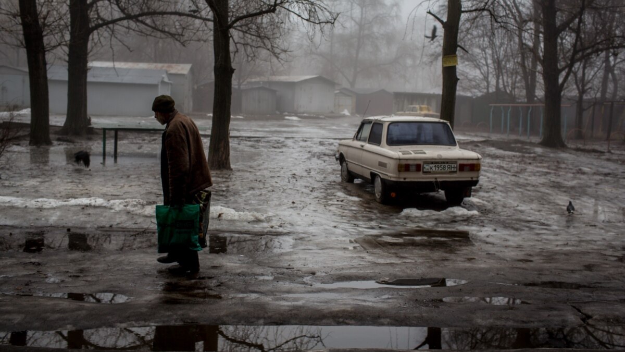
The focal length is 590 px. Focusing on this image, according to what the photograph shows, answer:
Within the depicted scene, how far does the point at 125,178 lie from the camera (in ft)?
39.7

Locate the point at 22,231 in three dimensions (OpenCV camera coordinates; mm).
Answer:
(-3669, 698, 7449)

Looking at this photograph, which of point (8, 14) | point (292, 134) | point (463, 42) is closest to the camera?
point (8, 14)

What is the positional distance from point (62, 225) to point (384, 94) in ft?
238

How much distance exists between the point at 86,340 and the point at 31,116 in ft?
52.7

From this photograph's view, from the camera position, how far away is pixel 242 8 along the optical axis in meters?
14.5

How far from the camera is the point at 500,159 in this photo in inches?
781

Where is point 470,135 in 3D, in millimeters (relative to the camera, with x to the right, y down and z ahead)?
(9528, -2449, 35531)

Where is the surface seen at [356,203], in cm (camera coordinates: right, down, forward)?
(79, 49, 1053)

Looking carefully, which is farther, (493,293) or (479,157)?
(479,157)

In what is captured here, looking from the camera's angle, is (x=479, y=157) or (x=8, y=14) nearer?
(x=479, y=157)

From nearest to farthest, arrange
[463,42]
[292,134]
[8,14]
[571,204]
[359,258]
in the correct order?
[359,258], [571,204], [8,14], [292,134], [463,42]

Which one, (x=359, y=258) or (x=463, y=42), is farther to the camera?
(x=463, y=42)

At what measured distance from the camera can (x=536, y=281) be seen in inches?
229

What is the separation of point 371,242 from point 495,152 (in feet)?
53.8

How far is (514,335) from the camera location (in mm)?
4270

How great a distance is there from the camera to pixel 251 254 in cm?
676

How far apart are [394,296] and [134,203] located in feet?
17.3

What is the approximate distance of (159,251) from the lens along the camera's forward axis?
5.55m

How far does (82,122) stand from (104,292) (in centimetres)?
1905

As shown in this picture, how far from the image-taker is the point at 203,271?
582 cm

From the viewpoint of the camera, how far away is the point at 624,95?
149 ft

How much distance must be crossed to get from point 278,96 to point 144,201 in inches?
2319
